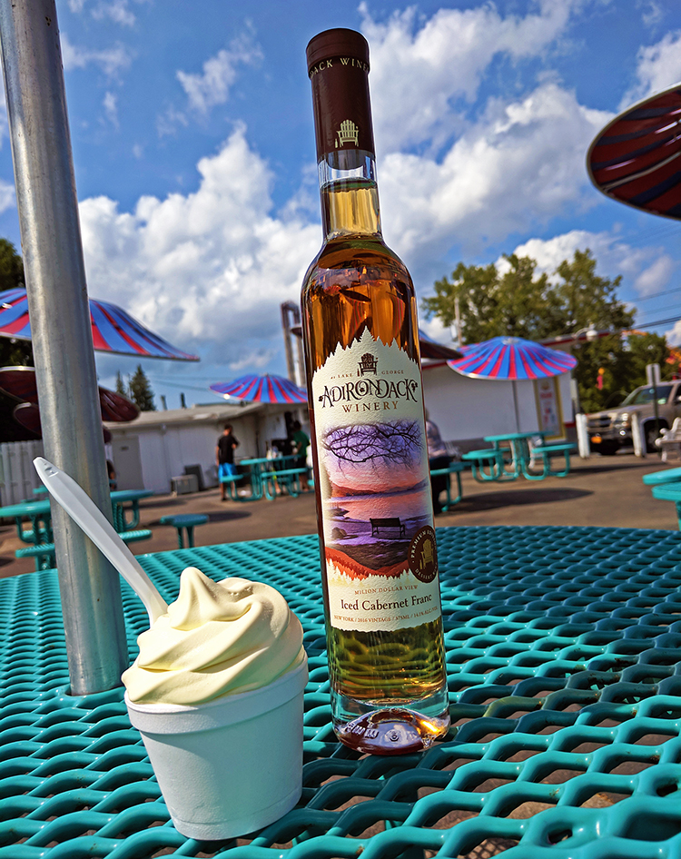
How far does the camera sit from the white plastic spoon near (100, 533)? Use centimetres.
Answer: 33.2
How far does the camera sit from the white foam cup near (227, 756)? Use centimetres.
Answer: 28.1
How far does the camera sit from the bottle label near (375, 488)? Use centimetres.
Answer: 34.4
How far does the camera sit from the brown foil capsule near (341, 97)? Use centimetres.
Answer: 37.1
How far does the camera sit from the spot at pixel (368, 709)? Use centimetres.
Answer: 36.3
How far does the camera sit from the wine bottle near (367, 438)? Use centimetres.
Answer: 34.6
